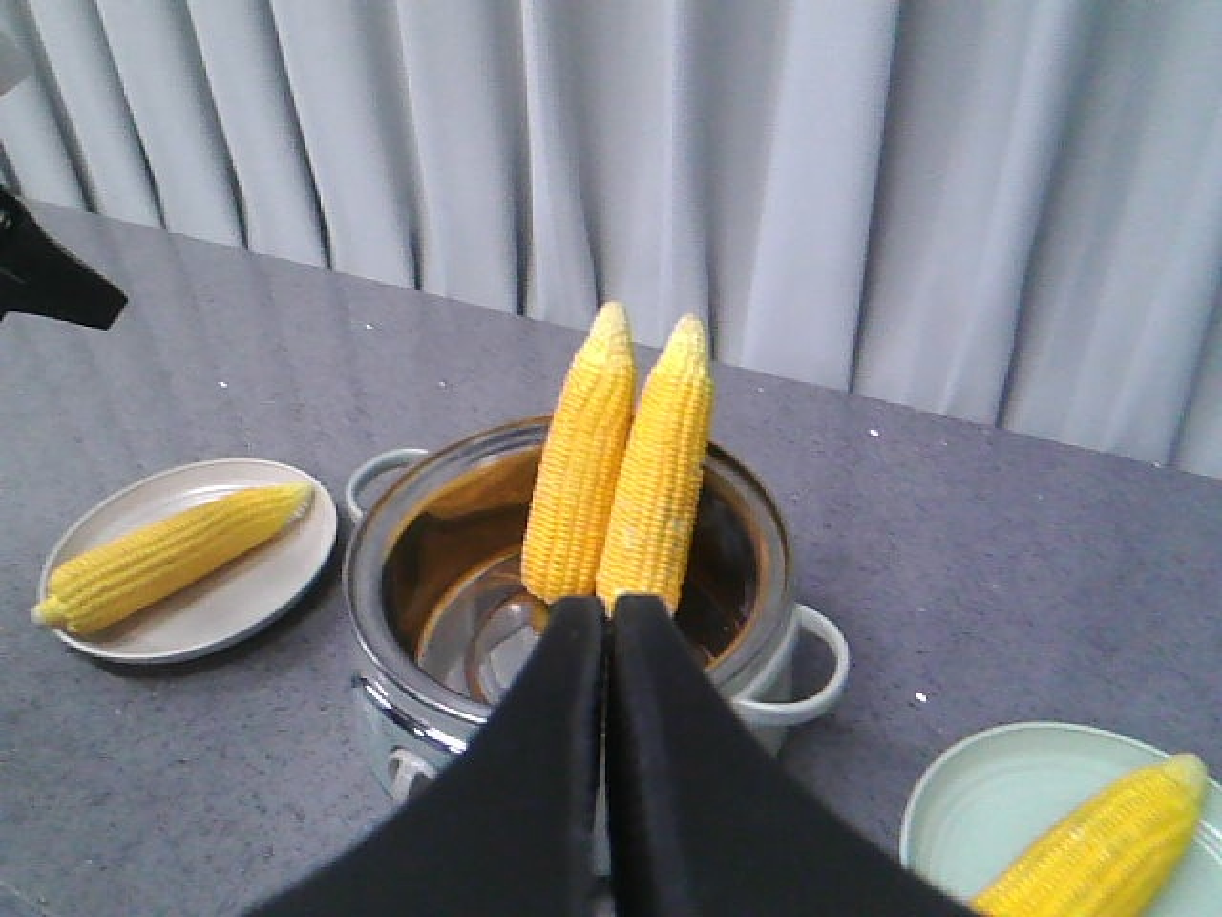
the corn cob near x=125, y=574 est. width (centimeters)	4.7
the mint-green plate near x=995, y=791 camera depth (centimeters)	51.3
